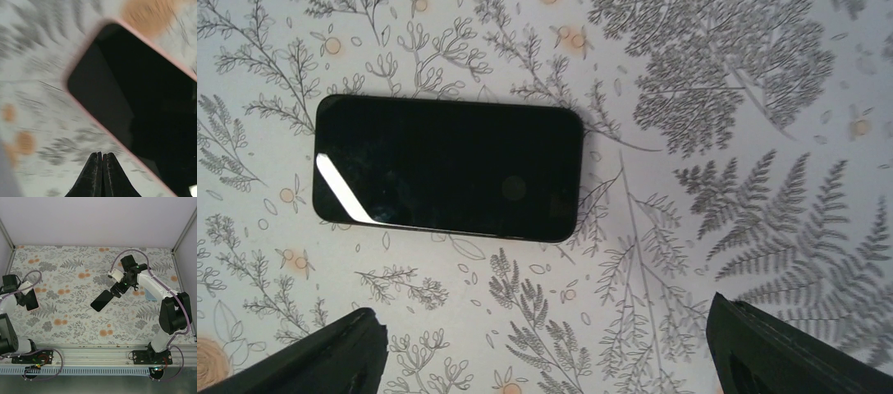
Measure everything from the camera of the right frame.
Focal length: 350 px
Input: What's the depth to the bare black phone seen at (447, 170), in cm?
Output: 18.9
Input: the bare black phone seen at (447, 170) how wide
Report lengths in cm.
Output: 7.0
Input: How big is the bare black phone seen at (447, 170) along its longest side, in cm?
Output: 14.6
